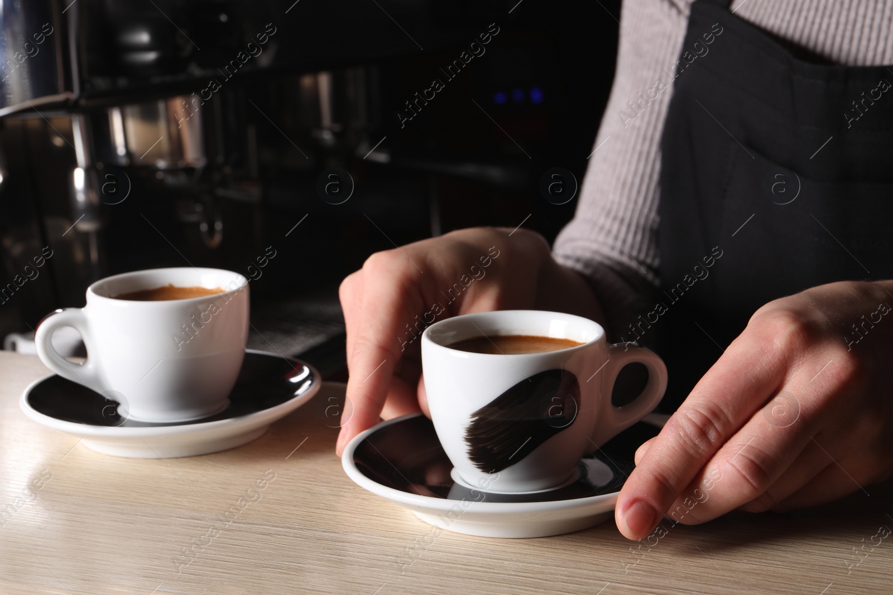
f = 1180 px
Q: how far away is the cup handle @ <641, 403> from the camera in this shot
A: 46.7 cm.
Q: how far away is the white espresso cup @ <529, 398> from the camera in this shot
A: 42.8 cm.
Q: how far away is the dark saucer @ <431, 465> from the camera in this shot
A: 46.3 cm.
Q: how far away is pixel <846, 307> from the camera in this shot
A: 44.4 cm.
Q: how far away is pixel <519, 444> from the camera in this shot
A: 43.3 cm.
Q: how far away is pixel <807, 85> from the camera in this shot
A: 63.1 cm.
